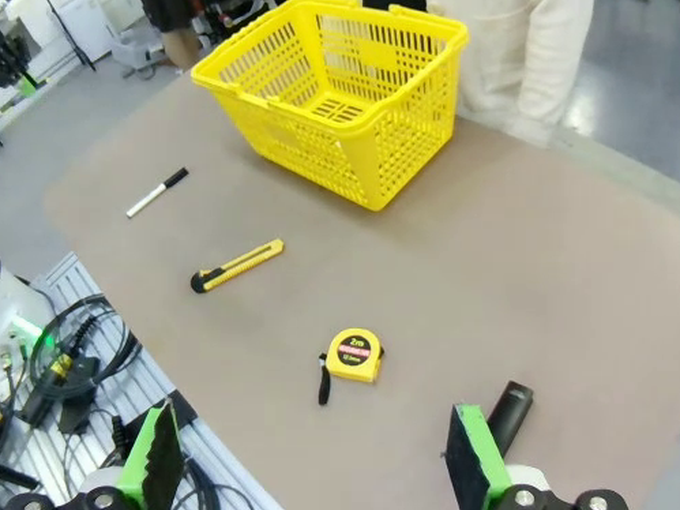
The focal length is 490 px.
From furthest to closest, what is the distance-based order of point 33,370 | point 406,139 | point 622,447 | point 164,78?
point 164,78, point 33,370, point 406,139, point 622,447

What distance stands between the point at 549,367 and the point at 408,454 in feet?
0.595

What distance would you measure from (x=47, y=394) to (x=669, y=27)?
3395mm

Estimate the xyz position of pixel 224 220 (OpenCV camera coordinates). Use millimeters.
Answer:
(-181, -55, 759)

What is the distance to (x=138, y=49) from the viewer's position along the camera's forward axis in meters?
3.224

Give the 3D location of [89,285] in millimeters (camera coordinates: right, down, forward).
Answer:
(-530, 64, 952)

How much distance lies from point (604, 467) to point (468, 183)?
0.418m

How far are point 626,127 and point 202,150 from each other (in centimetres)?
187.6

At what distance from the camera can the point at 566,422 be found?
0.462m

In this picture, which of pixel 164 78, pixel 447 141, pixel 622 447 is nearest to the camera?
pixel 622 447

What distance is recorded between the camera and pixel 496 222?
0.632 meters

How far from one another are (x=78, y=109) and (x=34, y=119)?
2.037 ft

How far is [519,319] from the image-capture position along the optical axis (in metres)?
0.545

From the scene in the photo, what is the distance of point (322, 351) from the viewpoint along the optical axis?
0.584 m

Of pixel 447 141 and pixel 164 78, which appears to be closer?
pixel 447 141

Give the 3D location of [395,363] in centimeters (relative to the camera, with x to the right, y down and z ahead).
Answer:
(6.4, 12.3, 55.1)

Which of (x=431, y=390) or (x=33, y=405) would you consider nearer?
(x=431, y=390)

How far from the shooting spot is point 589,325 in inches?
20.34

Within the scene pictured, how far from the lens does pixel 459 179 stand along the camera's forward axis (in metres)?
0.690

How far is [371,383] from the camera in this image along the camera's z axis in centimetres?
54.3

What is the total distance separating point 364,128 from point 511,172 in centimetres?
26.9

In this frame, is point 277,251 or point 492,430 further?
point 277,251

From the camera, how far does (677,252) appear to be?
536 mm
